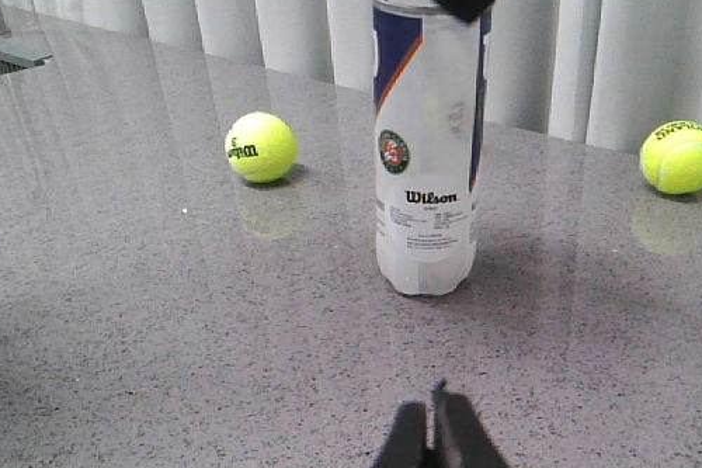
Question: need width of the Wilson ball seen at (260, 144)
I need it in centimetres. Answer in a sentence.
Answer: Edge to edge, the Wilson ball seen at (260, 144) spans 6.7 centimeters.

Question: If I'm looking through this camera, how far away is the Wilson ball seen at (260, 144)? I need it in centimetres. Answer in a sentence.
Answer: The z-distance from the camera to the Wilson ball seen at (260, 144) is 65.5 centimeters.

